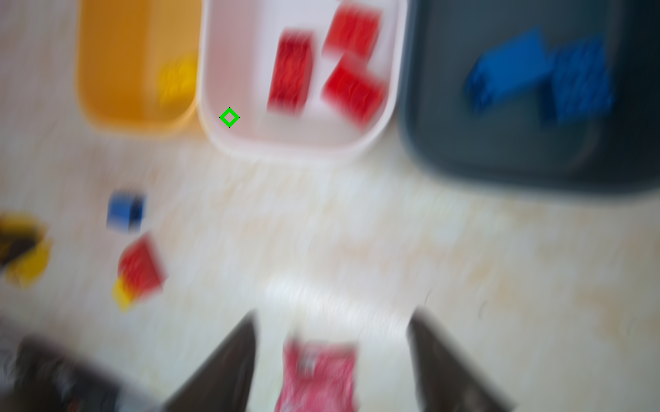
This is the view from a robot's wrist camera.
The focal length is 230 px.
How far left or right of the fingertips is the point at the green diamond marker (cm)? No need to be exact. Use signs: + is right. -9
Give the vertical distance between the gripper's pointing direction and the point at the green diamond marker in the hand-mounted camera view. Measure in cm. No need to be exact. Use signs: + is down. -5
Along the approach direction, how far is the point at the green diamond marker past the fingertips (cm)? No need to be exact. 16
